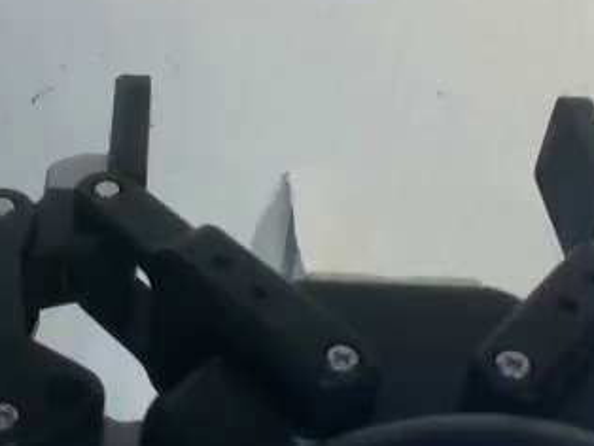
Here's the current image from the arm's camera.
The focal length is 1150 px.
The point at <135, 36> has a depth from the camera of 627 millimeters.
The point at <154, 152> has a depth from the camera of 682 millimeters.
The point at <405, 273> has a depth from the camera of 764 millimeters.
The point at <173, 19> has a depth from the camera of 621 millimeters.
